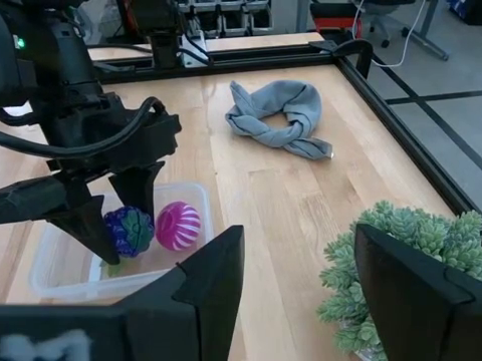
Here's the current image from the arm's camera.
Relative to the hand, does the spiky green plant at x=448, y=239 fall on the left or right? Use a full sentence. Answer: The spiky green plant at x=448, y=239 lies to the gripper's right.
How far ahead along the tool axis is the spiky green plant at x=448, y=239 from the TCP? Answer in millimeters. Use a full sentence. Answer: The forward offset of the spiky green plant at x=448, y=239 from the gripper's fingertips along the tool axis is 116 millimeters.
